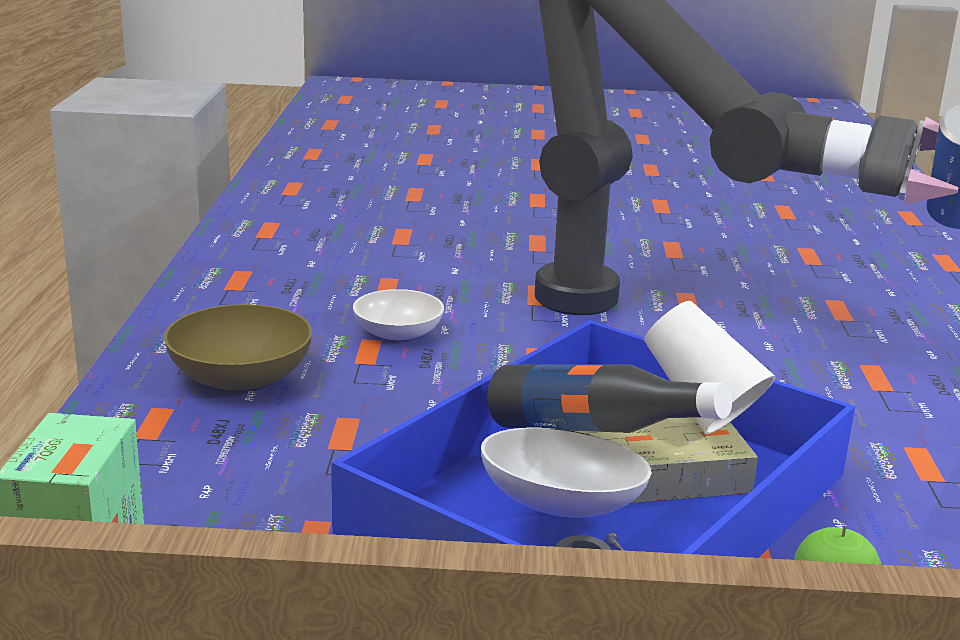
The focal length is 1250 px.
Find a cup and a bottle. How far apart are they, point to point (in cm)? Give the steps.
Cup: pixel (707, 359), depth ≈ 115.1 cm
Bottle: pixel (598, 398), depth ≈ 108.4 cm
Offset in the image plane ≈ 11.1 cm
Depth offset = 115.1 − 108.4 = 6.7 cm
Distance = √(offset in the image plane² + depth offset²) = √(11.1² + 6.7²) = 13.0 cm
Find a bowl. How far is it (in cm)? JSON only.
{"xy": [564, 469], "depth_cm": 112.1}
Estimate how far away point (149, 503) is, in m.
1.127
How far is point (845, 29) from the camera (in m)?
2.585
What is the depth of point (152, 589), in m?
0.512
